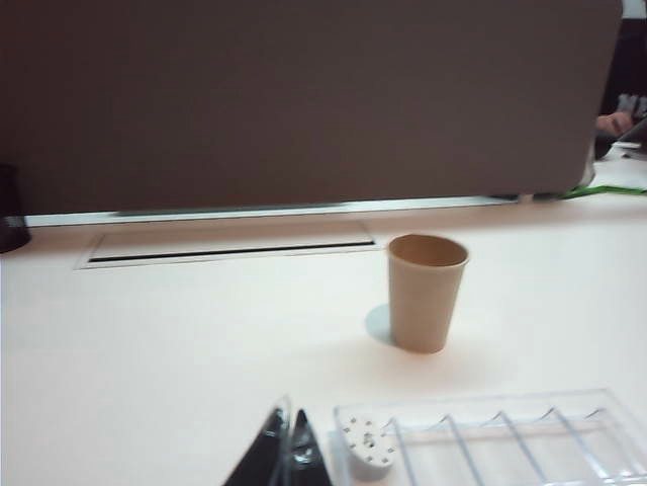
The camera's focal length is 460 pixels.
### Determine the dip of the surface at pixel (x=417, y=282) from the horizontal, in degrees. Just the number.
80

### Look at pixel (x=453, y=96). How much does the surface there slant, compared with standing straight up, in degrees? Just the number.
2

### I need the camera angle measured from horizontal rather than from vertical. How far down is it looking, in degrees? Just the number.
23

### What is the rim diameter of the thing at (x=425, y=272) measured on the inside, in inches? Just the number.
2.8

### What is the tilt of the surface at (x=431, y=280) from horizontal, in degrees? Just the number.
79

